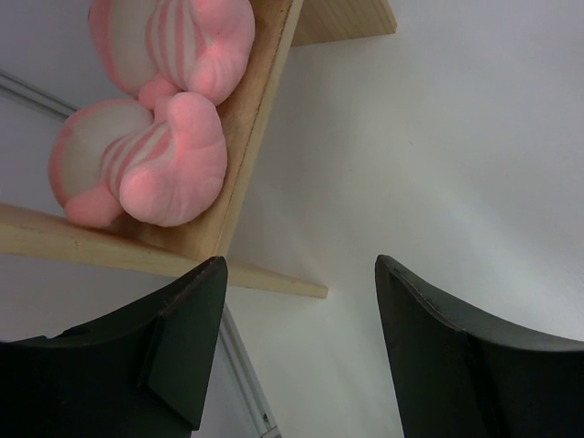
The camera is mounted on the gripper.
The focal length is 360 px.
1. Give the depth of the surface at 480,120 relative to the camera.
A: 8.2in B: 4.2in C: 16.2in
C
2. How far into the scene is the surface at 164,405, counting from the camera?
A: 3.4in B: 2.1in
A
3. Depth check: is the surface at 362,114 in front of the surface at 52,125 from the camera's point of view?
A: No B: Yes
B
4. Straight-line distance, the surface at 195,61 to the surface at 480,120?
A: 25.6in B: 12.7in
B
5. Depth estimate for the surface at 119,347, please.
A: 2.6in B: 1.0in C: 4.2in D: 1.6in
A
